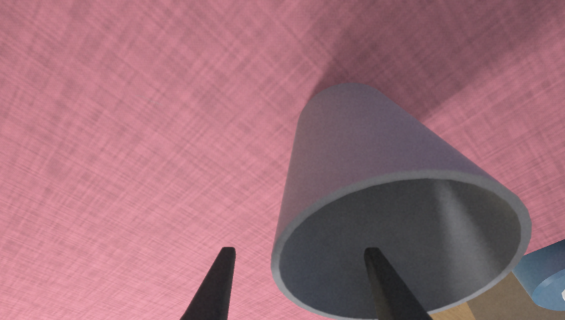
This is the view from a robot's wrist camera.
Checking the cup at 398,218 against the point at 200,205, the farther from the camera turns out to be the point at 200,205.
The camera's distance to the point at 519,74 comes out to 158 millimetres.
Measured in 3D, the distance from the cup at 398,218 to the point at 519,74 is 107 millimetres.
The camera sees the point at 526,153 at a depth of 190 millimetres.
